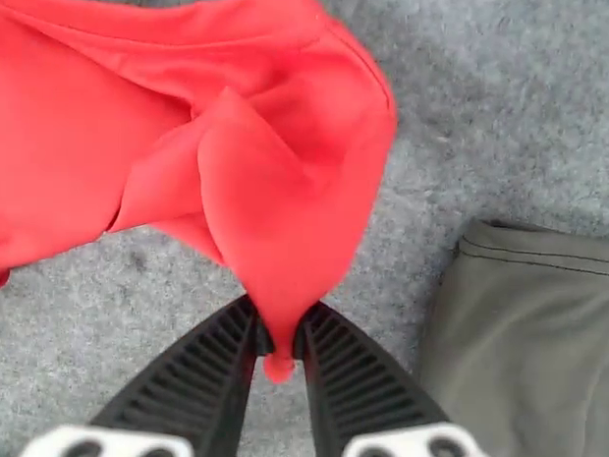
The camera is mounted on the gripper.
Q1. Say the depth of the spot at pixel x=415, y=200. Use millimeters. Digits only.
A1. 235

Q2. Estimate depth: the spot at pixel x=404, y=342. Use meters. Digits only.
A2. 0.260

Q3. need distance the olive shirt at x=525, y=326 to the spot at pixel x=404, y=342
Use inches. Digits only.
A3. 2.6

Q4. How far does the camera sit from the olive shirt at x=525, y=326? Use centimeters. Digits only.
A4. 22.9

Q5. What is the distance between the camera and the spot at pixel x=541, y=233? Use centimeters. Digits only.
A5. 21.3

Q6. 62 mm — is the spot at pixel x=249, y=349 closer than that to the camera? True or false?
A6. false

